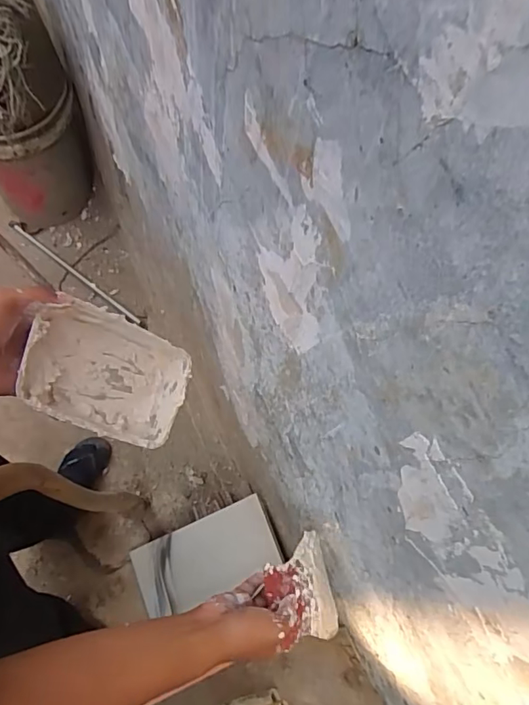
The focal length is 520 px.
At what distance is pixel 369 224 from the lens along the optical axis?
12.81 inches

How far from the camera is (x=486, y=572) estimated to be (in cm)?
32.9

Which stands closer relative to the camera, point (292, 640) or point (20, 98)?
point (292, 640)

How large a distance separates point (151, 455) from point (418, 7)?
1.307 meters

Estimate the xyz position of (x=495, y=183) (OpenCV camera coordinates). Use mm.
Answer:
(88, -63, 228)

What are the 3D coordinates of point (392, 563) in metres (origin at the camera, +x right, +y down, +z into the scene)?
(0.119, 0.200, 0.477)

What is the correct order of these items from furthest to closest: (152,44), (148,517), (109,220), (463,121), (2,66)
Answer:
(109,220) → (148,517) → (2,66) → (152,44) → (463,121)

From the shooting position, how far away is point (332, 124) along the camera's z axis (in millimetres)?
329

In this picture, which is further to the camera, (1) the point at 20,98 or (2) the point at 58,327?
(1) the point at 20,98

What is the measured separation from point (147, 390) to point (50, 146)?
44.53 inches

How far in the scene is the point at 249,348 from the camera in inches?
27.16

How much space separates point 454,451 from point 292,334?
23.2 cm

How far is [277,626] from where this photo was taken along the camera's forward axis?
1.615ft

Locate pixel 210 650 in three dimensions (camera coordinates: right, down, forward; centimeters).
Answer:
(-5.1, 28.4, 45.3)

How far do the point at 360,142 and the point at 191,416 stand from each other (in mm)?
1112

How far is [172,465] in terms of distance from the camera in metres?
1.395

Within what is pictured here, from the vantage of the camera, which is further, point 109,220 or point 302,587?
point 109,220

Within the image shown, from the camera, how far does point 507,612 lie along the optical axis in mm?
321

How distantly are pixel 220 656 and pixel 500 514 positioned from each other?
0.307 m

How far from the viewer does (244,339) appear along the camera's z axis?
0.694 metres

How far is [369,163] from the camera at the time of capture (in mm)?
306

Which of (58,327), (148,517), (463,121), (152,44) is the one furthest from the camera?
(148,517)

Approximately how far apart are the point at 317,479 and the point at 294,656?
16.97 inches
